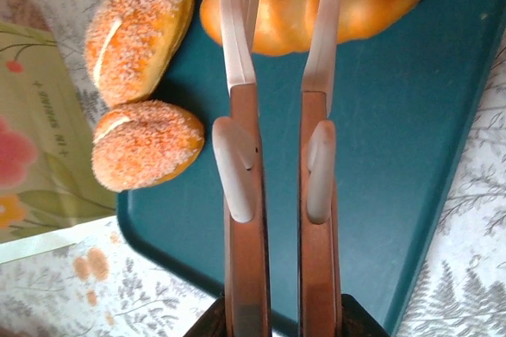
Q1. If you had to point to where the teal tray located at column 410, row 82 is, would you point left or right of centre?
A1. Right

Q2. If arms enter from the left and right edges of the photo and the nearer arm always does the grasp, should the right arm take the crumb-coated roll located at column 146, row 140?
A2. No

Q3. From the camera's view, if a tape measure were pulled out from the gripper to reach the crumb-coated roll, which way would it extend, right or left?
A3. Left

